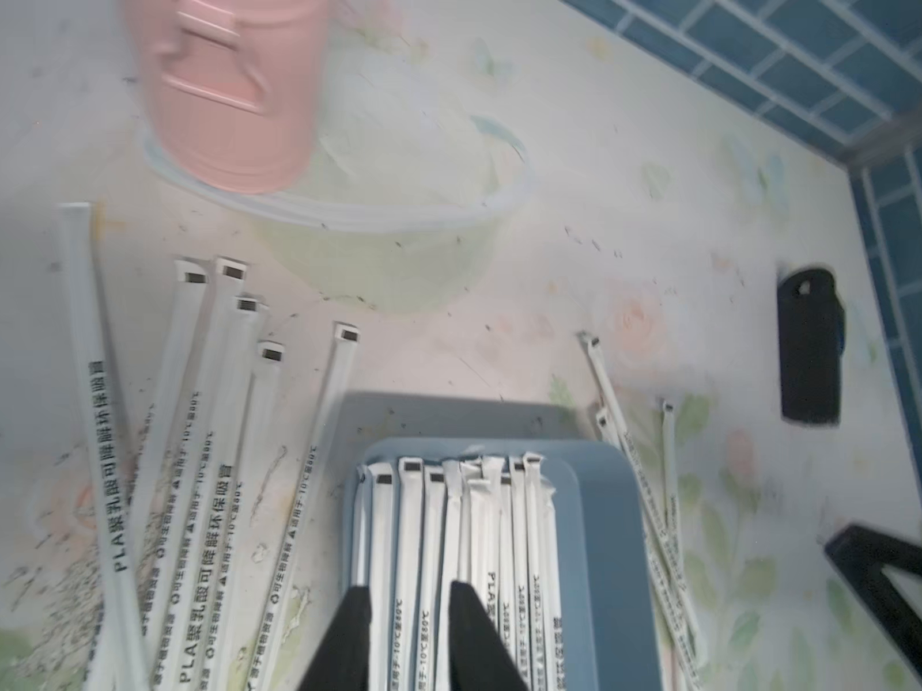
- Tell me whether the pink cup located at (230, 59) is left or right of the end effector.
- left
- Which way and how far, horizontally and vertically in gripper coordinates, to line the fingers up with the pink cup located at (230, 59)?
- left: 7.2 cm and up: 12.3 cm
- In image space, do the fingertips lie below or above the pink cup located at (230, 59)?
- below
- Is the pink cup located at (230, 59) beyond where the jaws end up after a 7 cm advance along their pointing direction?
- yes
